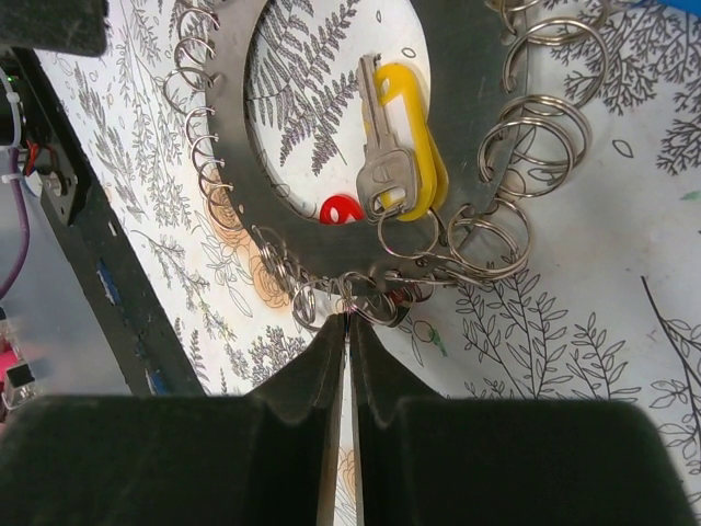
remaining fingertip advance to the red key @ (346,207)? approx. 3.7 centimeters
How far do I shift left or right to line up with the small key @ (388,170)? right by 1.3 centimeters
Follow the gripper's pointing line: does it get within 5 centimeters of the red key @ (346,207)? yes
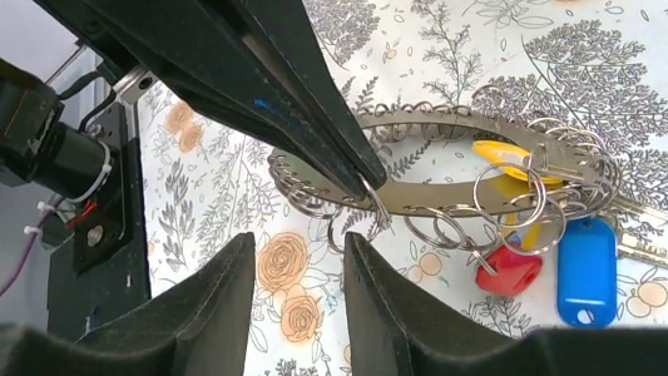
remaining fingertip advance to the red key? approx. 2.0 centimeters
How far do I shift left or right to line up with the blue tag? right by 12.2 centimeters
Follow the gripper's pointing line: does it get within 5 centimeters of the red key? no
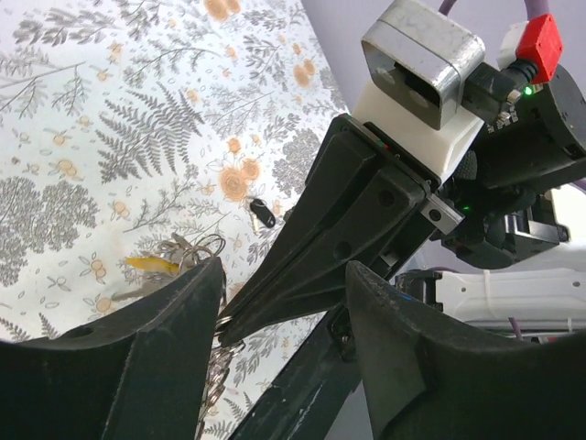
remaining fingertip advance to the yellow-tagged key? approx. 11.6 centimeters
How far do I shift left or right to line up with the yellow-tagged key? left by 14.0 centimeters
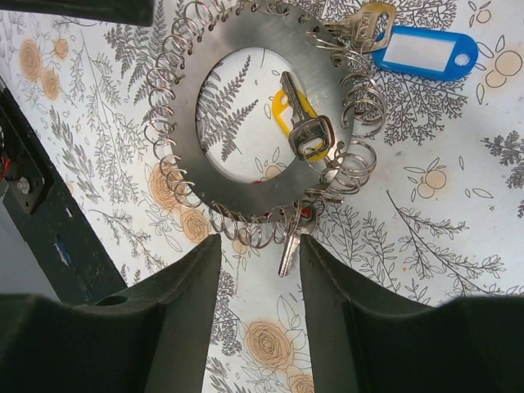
remaining fingertip advance to the yellow-tagged key @ (279,108)? approx. 8.6 centimeters
How far do I shift left or right to line up with the small key @ (306,225)? right by 3.0 centimeters
